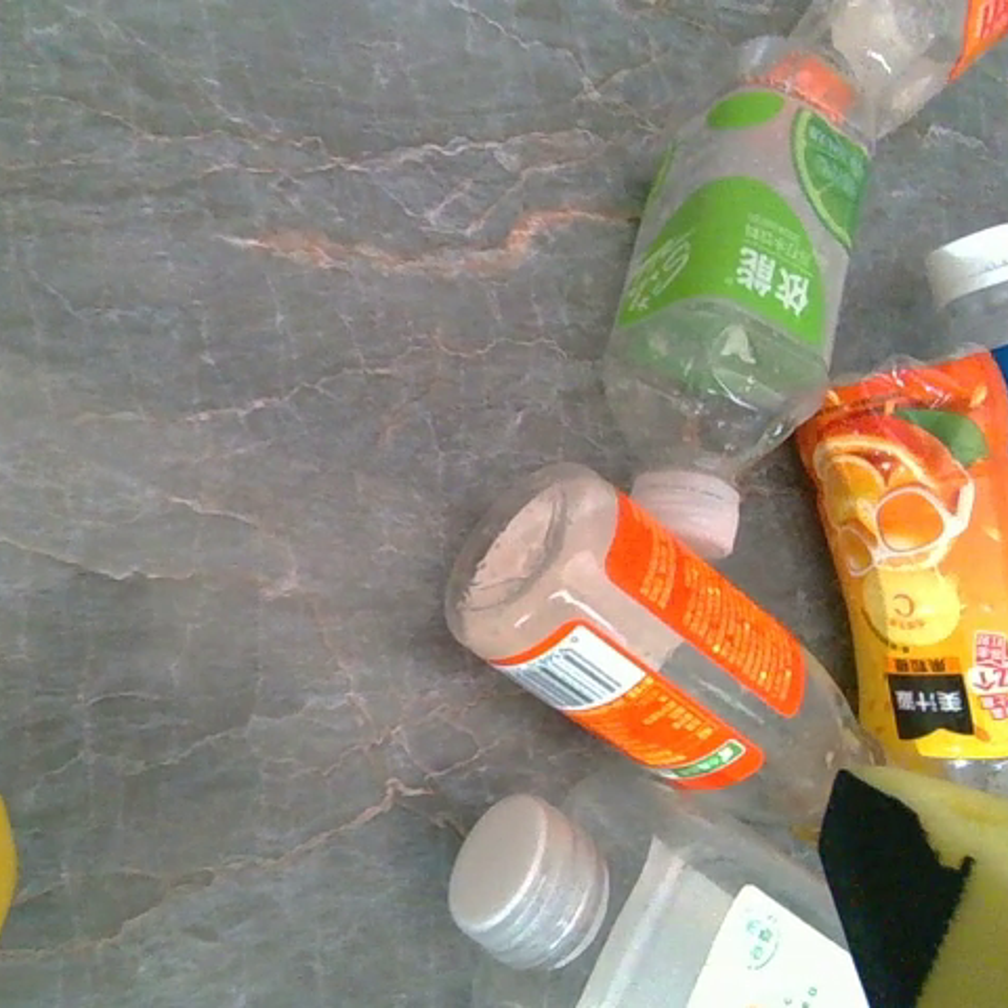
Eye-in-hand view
Prompt: Would the white cap at (528,893) make it through a 2 centimeters-wide passage?
Response: no

